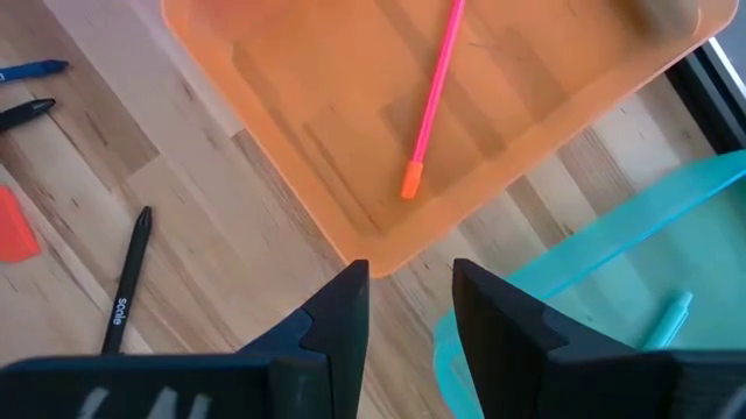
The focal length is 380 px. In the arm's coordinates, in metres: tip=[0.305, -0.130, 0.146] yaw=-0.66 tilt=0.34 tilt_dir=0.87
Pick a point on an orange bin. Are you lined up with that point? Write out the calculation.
Orange bin: at (317, 64)
Spot straight below the gripper: (392, 233)
Error right in the picture ≈ -0.052 m
Error up in the picture ≈ 0.116 m
Picture right, in the arm's axes = (cos(yaw), sin(yaw)) = (cos(-0.66), sin(-0.66)) = (0.790, -0.613)
Picture up, in the arm's axes = (-sin(yaw), cos(yaw)) = (0.613, 0.790)
Move = error right * picture right + error up * picture up = -0.052 * (0.790, -0.613) + 0.116 * (0.613, 0.790) = (0.030, 0.124) m
Target = tip + move = (0.305, -0.130) + (0.030, 0.124) = (0.335, -0.006) m
Distance to move = sqrt(0.030^2 + 0.124^2) = 0.128 m
Lined up (within 0.02 m)? 0.128 >= 0.02, so no
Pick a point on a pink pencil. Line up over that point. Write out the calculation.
Pink pencil: at (413, 176)
Spot straight below the gripper: (392, 233)
Error right in the picture ≈ 0.013 m
Error up in the picture ≈ 0.038 m
Picture right, in the arm's axes = (cos(yaw), sin(yaw)) = (cos(-0.66), sin(-0.66)) = (0.790, -0.613)
Picture up, in the arm's axes = (-sin(yaw), cos(yaw)) = (0.613, 0.790)
Move = error right * picture right + error up * picture up = 0.013 * (0.790, -0.613) + 0.038 * (0.613, 0.790) = (0.034, 0.022) m
Target = tip + move = (0.305, -0.130) + (0.034, 0.022) = (0.339, -0.108) m
Distance to move = sqrt(0.034^2 + 0.022^2) = 0.040 m
Lined up before the move (within 0.02 m)? 0.040 >= 0.02, so no
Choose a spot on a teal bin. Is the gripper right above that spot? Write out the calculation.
Teal bin: at (644, 277)
Spot straight below the gripper: (392, 233)
Error right in the picture ≈ 0.186 m
Error up in the picture ≈ -0.034 m
Picture right, in the arm's axes = (cos(yaw), sin(yaw)) = (cos(-0.66), sin(-0.66)) = (0.790, -0.613)
Picture up, in the arm's axes = (-sin(yaw), cos(yaw)) = (0.613, 0.790)
Move = error right * picture right + error up * picture up = 0.186 * (0.790, -0.613) + (-0.034) * (0.613, 0.790) = (0.126, -0.141) m
Target = tip + move = (0.305, -0.130) + (0.126, -0.141) = (0.431, -0.271) m
Distance to move = sqrt(0.126^2 + (-0.141)^2) = 0.189 m
Lined up (within 0.02 m)? 0.189 >= 0.02, so no
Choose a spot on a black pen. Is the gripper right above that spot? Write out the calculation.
Black pen: at (143, 226)
Spot straight below the gripper: (392, 233)
Error right in the picture ≈ -0.170 m
Error up in the picture ≈ 0.005 m
Picture right, in the arm's axes = (cos(yaw), sin(yaw)) = (cos(-0.66), sin(-0.66)) = (0.790, -0.613)
Picture up, in the arm's axes = (-sin(yaw), cos(yaw)) = (0.613, 0.790)
Move = error right * picture right + error up * picture up = -0.170 * (0.790, -0.613) + 0.005 * (0.613, 0.790) = (-0.131, 0.108) m
Target = tip + move = (0.305, -0.130) + (-0.131, 0.108) = (0.174, -0.022) m
Distance to move = sqrt((-0.131)^2 + 0.108^2) = 0.170 m
Lined up (within 0.02 m)? 0.170 >= 0.02, so no
